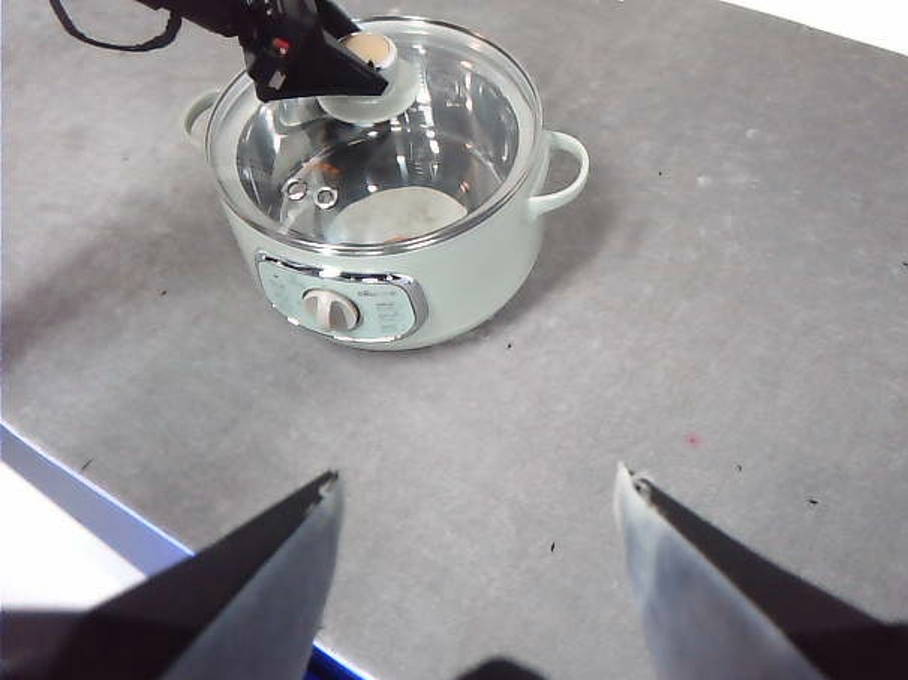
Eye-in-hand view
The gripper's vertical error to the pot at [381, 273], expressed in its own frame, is 4 cm down.
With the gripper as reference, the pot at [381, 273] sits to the left.
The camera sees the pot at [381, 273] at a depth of 44 cm.
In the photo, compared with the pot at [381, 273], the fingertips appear lower.
